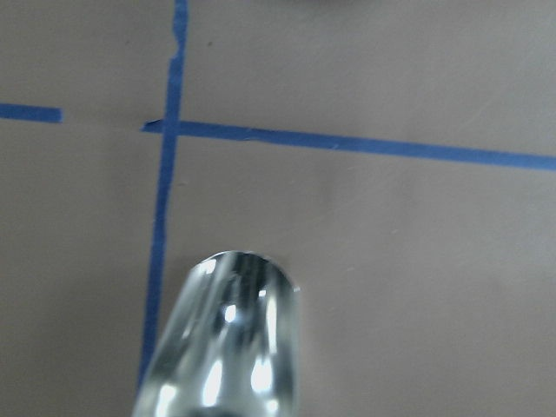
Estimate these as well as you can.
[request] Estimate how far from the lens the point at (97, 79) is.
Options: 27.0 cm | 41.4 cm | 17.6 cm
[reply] 27.0 cm
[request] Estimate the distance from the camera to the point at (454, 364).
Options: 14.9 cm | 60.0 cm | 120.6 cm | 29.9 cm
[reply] 29.9 cm
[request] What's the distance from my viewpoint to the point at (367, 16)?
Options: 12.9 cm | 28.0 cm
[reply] 28.0 cm
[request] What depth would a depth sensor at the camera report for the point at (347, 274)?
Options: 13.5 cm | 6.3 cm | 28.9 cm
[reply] 28.9 cm
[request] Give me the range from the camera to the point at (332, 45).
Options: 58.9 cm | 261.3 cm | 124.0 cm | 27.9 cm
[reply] 27.9 cm
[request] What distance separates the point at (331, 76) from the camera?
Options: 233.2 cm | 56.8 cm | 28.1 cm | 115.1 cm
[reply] 28.1 cm
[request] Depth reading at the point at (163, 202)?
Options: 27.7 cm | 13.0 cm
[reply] 27.7 cm
